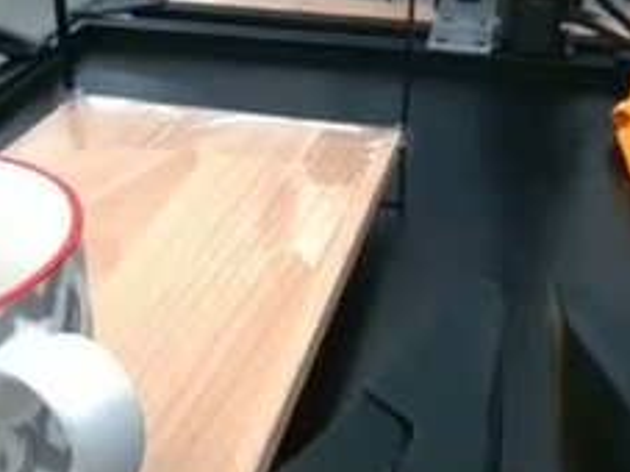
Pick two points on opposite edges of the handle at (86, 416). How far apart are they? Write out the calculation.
Real span: about 3.7 cm
Edges: (6, 343), (139, 464)
Span in pixels = sqrt((139 - 6)^2 + (464 - 343)^2) = 180 px
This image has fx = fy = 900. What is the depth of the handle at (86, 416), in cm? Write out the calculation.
Distance = focal length * real span / span in pixels = 900 * 3.7 / 180 = 18.5 cm
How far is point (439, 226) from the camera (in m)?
0.487
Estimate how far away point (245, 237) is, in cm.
38.8
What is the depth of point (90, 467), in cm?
17.8
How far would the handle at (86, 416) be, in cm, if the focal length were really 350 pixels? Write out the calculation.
Distance = focal length * real span / span in pixels = 350 * 3.7 / 180 = 7.2 cm
